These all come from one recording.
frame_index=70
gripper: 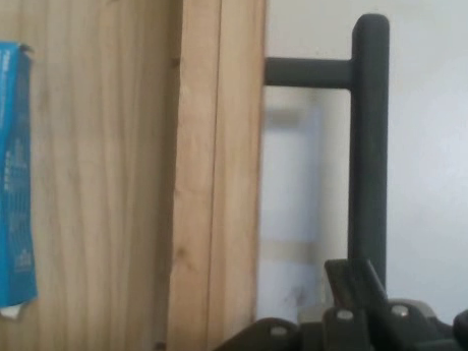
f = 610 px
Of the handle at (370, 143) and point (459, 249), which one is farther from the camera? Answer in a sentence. In this photo, of point (459, 249) and the handle at (370, 143), the more distant one is point (459, 249).
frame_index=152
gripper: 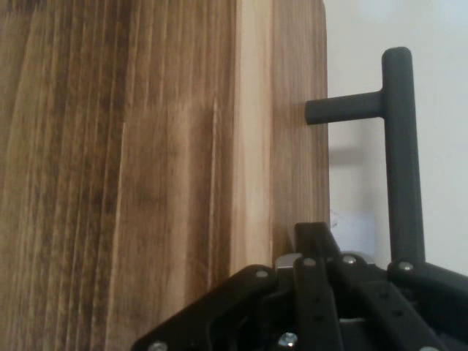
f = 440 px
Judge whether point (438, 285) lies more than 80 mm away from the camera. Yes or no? yes
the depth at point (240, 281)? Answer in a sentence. Relative to the camera, point (240, 281) sits at a depth of 131 mm.
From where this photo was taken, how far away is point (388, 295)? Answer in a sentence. The camera sees point (388, 295) at a depth of 111 mm.
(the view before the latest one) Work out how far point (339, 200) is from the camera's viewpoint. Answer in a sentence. The distance from the camera to point (339, 200) is 338 mm.
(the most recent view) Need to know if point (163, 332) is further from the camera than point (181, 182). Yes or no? no
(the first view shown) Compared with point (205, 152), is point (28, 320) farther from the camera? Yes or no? yes
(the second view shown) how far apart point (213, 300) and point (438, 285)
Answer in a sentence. The direct distance between point (213, 300) and point (438, 285) works out to 63 mm.
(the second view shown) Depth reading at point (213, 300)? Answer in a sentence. From the look of it, point (213, 300) is 121 mm from the camera.
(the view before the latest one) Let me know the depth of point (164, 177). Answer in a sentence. The camera sees point (164, 177) at a depth of 323 mm.
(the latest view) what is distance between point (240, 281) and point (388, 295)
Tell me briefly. Straight-line distance, point (240, 281) to point (388, 295): 42 mm.
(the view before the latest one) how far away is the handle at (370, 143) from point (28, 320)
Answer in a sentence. From point (28, 320) to the handle at (370, 143) it is 192 mm.
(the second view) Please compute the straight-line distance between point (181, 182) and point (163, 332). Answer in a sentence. The estimated distance from point (163, 332) to point (181, 182) is 88 mm.
